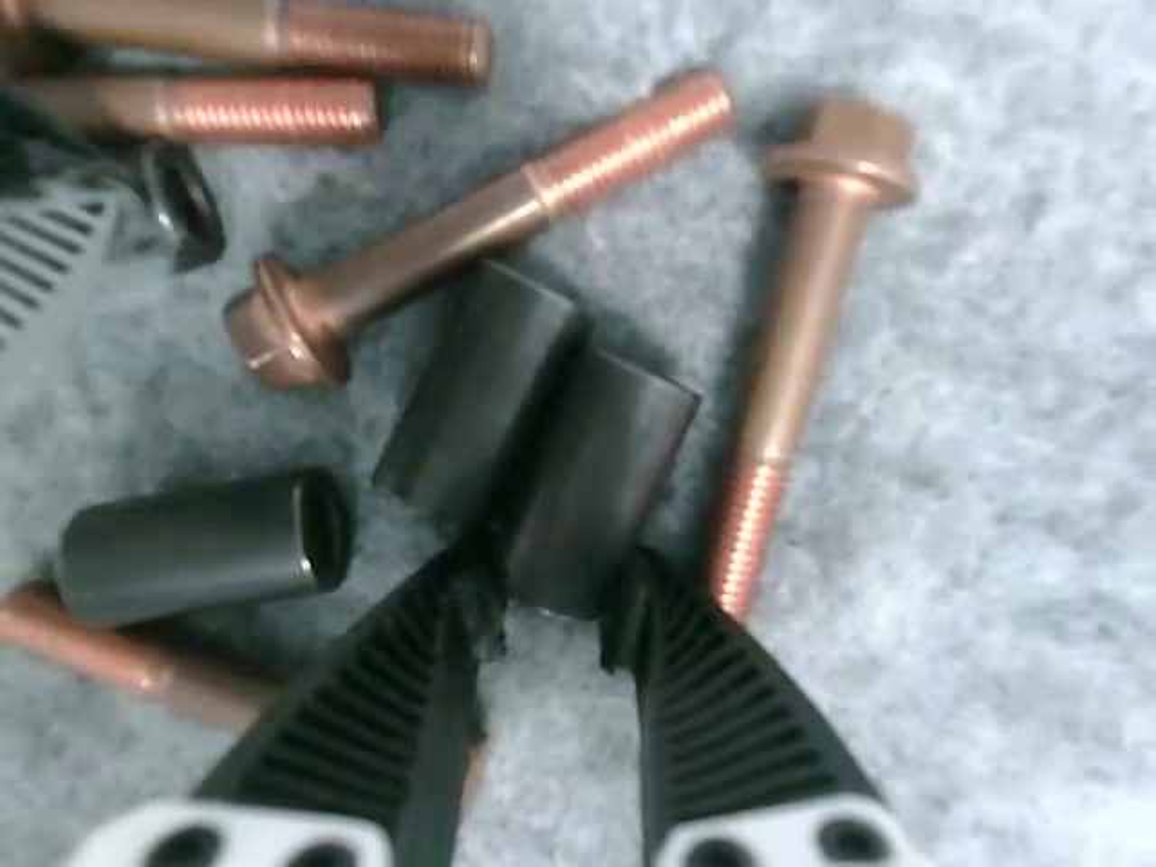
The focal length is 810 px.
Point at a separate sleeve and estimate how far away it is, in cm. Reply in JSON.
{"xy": [201, 539], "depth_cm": 11.5}
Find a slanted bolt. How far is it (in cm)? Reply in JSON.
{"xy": [490, 203], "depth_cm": 11.7}
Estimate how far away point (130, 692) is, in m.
0.124
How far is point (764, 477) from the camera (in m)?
0.120
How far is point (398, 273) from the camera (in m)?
0.117
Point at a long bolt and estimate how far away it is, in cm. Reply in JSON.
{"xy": [804, 345], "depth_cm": 11.7}
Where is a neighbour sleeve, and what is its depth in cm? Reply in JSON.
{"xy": [474, 403], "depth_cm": 11.4}
